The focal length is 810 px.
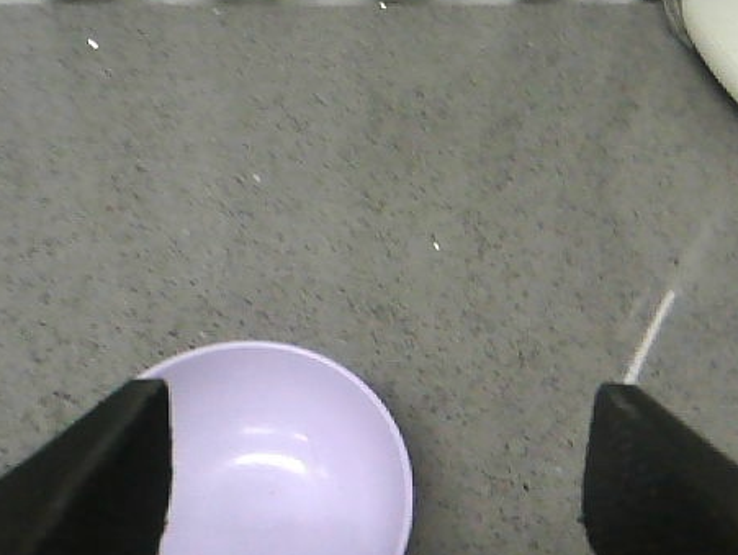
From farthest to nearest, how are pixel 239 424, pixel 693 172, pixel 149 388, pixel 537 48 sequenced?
1. pixel 537 48
2. pixel 693 172
3. pixel 239 424
4. pixel 149 388

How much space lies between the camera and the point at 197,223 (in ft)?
1.570

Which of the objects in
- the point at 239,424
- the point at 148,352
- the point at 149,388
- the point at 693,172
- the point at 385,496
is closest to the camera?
the point at 149,388

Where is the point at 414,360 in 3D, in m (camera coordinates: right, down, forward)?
(0.024, 0.044, 0.427)

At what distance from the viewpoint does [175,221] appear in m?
0.479

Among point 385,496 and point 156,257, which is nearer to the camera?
point 385,496

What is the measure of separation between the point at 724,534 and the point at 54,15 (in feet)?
2.058

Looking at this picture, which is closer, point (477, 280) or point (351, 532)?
point (351, 532)

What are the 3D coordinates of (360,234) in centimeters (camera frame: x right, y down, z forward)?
(-0.5, -2.5, 48.0)

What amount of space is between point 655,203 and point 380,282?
0.619 ft

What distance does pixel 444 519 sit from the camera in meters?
0.375

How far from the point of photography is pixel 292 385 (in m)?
0.364

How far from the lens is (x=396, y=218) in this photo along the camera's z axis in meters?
0.490

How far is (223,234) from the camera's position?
474 millimetres

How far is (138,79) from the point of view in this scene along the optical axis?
56.1 cm

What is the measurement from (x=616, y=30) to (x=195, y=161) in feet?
1.138

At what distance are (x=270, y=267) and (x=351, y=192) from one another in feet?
0.254

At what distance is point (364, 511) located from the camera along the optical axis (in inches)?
13.43

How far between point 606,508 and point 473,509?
0.277 m

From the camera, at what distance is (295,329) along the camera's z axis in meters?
0.433

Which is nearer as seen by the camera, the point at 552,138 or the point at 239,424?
the point at 239,424

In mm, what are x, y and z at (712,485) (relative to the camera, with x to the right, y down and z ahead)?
(37, 22, 89)

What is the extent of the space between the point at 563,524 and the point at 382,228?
19.5cm
